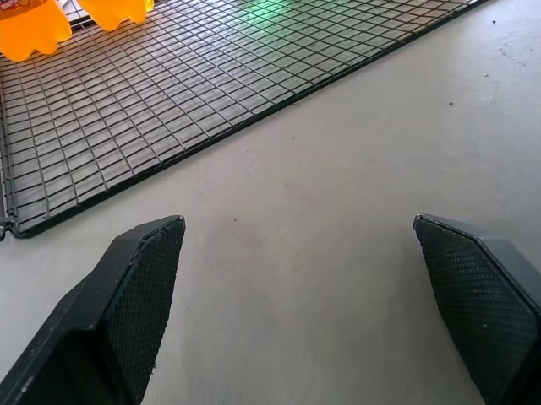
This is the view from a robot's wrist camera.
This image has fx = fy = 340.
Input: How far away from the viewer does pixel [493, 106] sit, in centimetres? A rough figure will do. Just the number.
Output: 14
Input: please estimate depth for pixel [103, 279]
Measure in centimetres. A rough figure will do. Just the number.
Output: 6
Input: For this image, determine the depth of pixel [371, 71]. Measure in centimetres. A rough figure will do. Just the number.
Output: 18
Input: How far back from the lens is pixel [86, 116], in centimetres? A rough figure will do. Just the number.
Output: 19
